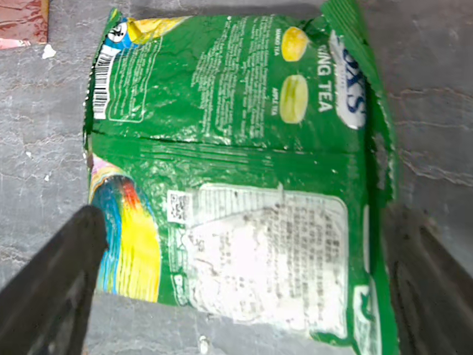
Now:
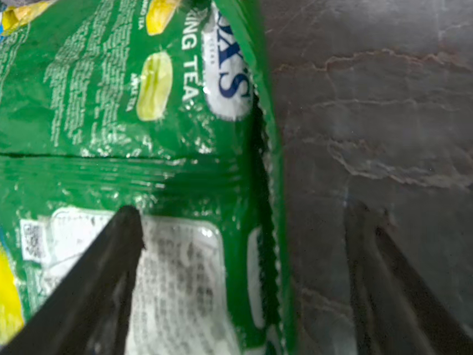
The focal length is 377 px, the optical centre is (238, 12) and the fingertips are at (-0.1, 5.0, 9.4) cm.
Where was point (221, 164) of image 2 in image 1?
[347, 158]
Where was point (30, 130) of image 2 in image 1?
[179, 122]
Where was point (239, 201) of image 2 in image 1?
[359, 184]
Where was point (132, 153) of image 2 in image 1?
[277, 146]
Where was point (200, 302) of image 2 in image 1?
[328, 250]
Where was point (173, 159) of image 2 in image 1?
[311, 152]
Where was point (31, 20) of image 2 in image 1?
[163, 34]
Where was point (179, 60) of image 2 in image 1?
[315, 82]
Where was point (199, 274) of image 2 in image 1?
[328, 231]
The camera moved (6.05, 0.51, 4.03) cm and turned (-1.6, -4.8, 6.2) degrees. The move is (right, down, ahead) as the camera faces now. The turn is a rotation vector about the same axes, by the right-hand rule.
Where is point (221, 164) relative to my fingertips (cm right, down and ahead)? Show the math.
Same point in image 1: (347, 158)
Lens distortion: small
Corrected for the turn = (347, 158) rotated by (1.6, 4.8, -6.2) degrees = (396, 136)
Disparity in x = 396 - 221 = 175 px
Pixels from centre = 396 - 238 = 158 px
Depth = (focal length * move right - pixels from centre * move ahead) / disparity = (377 * 6.05 - 158 * 4.03) / 175 = (2280.85 - 636.74) / 175 = 1644.11 / 175 = 9.4 cm
Right of the camera ≈ -0.4 cm
Down from the camera ≈ 3.5 cm
From the fingertips = (right, down, depth) - fingertips = (-0.4, 3.5, 9.4) - (-0.1, 5.0, 9.4) = (-0.3, -1.5, 0.0) cm
Between the fingers? maybe
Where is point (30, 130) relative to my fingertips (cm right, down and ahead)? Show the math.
Same point in image 1: (179, 122)
Lens distortion: small
Corrected for the turn = (179, 122) rotated by (1.6, 4.8, -6.2) degrees = (223, 114)
Disparity in x = 223 - 30 = 193 px
Pixels from centre = 223 - 238 = -15 px
Depth = (focal length * move right - pixels from centre * move ahead) / disparity = (377 * 6.05 - (-15) * 4.03) / 193 = (2280.85 - (-60.45)) / 193 = 2341.3 / 193 = 12.1 cm
Right of the camera ≈ -6.7 cm
Down from the camera ≈ 3.6 cm
From the fingertips = (right, down, depth) - fingertips = (-6.7, 3.6, 12.1) - (-0.1, 5.0, 9.4) = (-6.6, -1.4, 2.7) cm
Between the fingers? no
